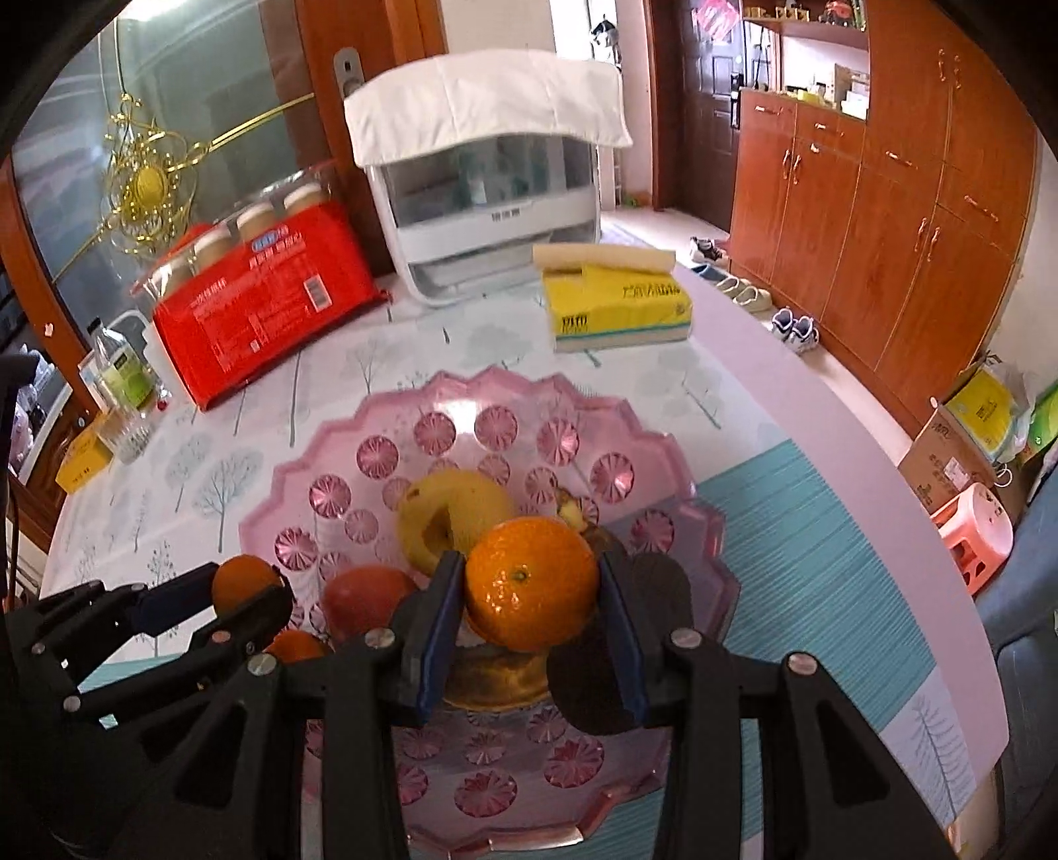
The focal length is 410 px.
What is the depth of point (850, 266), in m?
1.10
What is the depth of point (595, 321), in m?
0.35
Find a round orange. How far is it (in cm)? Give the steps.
Position in the image: (530, 571)
Opposite edges: (466, 584), (598, 584)
Span in the image = 598 - 466 = 132 px
Real span ≈ 3.6 cm
Distance = focal length * real span / span in the image = 410 * 3.6 / 132 = 11.2 cm
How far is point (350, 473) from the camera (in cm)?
25.4
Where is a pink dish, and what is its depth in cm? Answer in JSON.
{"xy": [508, 780], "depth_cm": 13.7}
